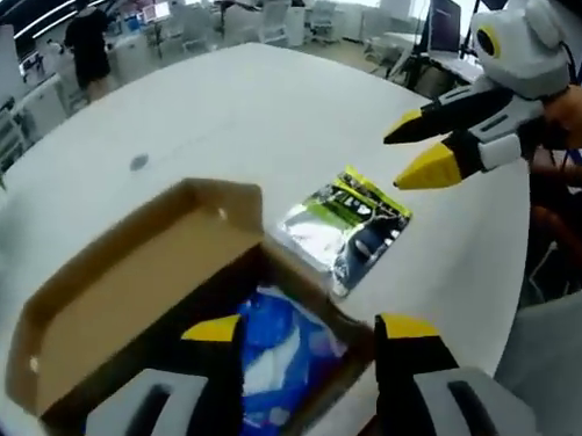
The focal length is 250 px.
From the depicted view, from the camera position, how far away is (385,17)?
9.957 ft

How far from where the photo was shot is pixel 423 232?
28.9 cm

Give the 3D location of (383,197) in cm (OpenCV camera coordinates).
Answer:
(12.8, -2.8, 32.3)

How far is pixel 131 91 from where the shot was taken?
1.987ft

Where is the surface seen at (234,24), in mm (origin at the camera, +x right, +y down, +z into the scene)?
(-743, -2291, 2215)

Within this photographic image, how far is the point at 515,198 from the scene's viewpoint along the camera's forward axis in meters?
0.334

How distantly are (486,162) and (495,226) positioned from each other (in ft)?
0.870

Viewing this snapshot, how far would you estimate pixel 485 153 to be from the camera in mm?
119

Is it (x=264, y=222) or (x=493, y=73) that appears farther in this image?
(x=264, y=222)

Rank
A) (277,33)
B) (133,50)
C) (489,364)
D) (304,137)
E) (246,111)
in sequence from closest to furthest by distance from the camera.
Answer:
(489,364)
(304,137)
(246,111)
(133,50)
(277,33)

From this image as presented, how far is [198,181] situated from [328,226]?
0.530 ft

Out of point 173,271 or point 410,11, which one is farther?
point 410,11

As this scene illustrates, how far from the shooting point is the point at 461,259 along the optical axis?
0.262m

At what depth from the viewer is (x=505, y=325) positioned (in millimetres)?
198

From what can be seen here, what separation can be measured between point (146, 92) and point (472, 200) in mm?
862

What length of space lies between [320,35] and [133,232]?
15.693ft

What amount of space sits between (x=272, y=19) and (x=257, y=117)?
2.601 m

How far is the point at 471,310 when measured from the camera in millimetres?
219

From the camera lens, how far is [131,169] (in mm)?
360

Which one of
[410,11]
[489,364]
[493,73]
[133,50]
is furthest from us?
[410,11]

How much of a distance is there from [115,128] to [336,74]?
624 mm

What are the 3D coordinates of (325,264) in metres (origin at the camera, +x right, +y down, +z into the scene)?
(0.038, 0.052, 0.264)

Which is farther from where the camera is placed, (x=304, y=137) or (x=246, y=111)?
(x=246, y=111)
